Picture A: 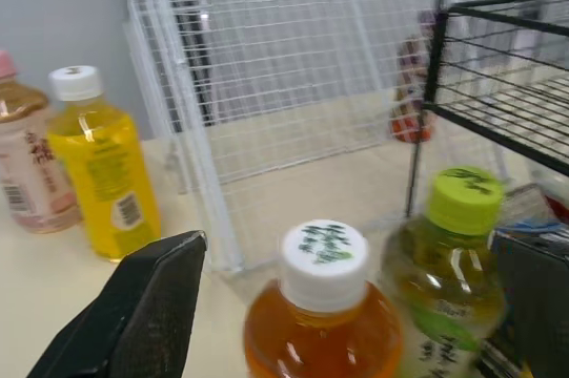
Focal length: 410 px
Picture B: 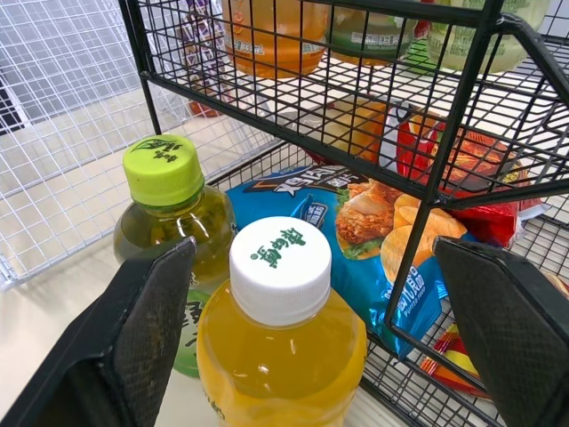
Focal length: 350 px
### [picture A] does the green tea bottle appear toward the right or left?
right

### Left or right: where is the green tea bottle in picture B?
left

